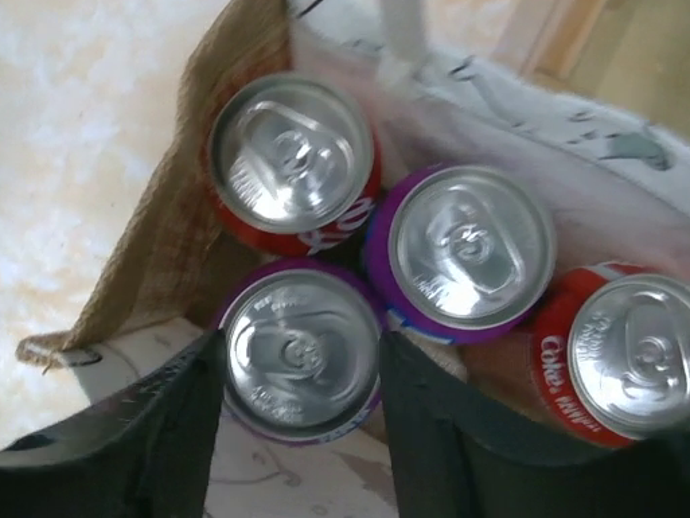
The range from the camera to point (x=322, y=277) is 17.0 centimeters.
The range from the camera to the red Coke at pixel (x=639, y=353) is 17.4 centimeters.
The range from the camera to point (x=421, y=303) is 17.3 centimeters.
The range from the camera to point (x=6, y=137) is 28.2 centimeters.
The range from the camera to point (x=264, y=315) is 16.7 centimeters.
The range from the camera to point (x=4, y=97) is 28.5 centimeters.
